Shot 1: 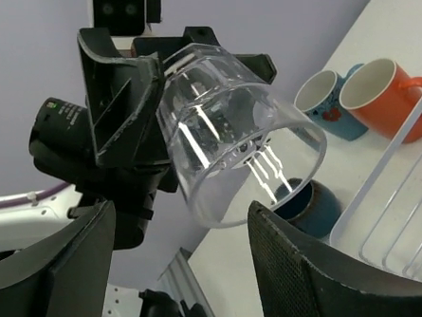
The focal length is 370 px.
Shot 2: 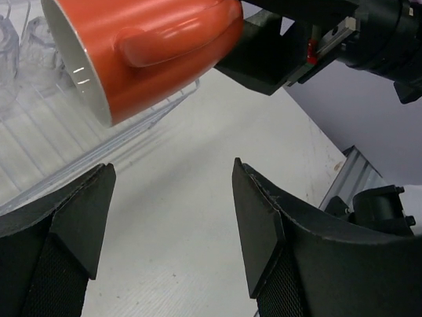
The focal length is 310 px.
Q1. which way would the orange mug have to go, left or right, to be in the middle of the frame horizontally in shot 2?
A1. right

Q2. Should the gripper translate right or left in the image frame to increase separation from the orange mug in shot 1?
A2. left

